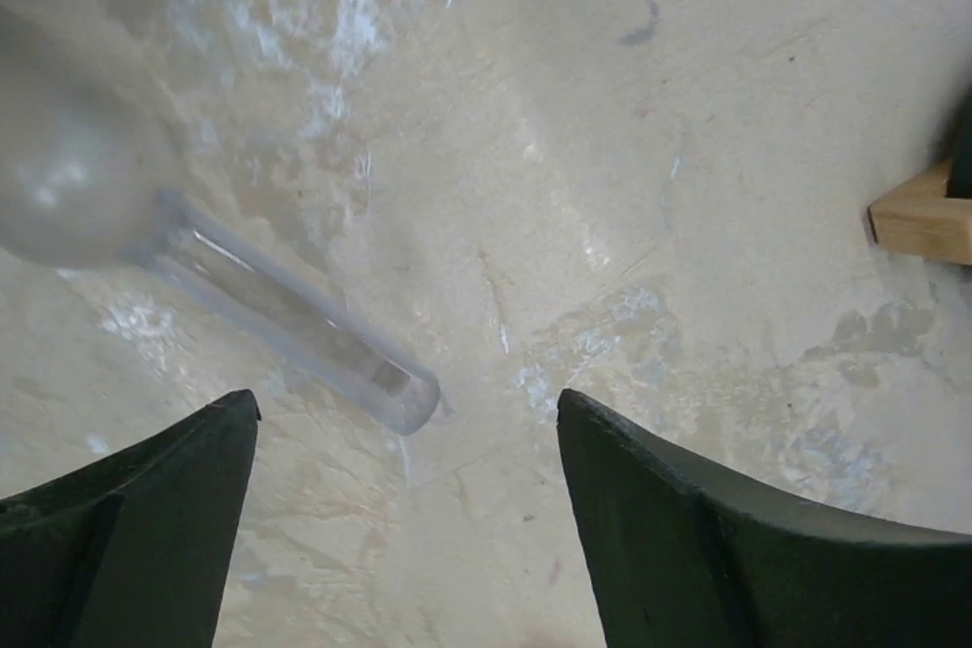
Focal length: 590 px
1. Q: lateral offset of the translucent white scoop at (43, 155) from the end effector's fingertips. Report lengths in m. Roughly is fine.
Left: 0.12 m.
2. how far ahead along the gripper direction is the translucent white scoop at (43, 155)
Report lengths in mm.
Approx. 93 mm.
